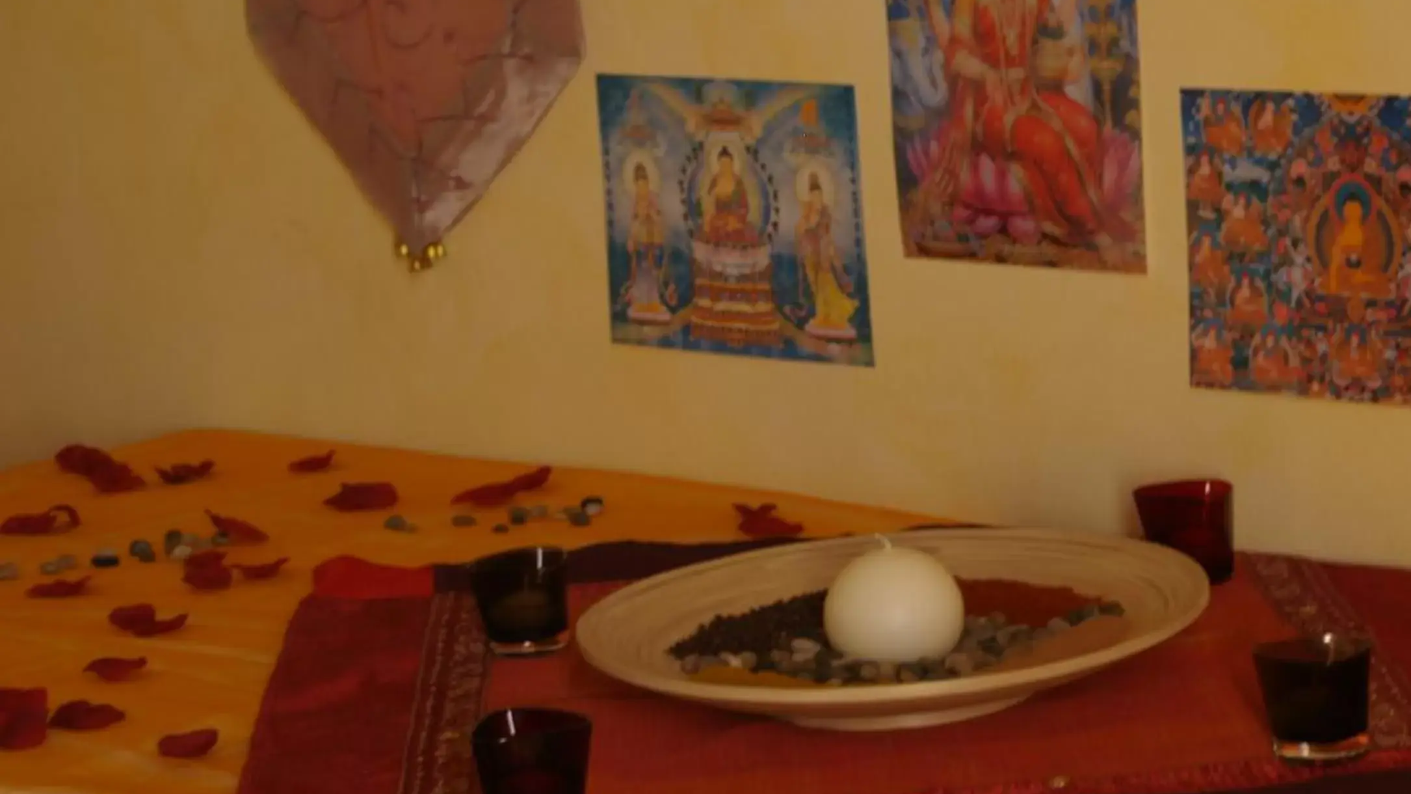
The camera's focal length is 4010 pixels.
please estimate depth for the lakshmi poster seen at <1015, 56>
Roughly 8.8 ft
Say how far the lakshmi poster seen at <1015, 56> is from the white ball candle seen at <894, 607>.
Roughly 1.7 ft
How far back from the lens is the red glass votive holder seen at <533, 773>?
Roughly 7.1 ft
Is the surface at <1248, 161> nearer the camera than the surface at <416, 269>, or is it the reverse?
The surface at <1248, 161>
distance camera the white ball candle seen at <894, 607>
Roughly 7.6 ft
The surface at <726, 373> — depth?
Roughly 9.6 ft
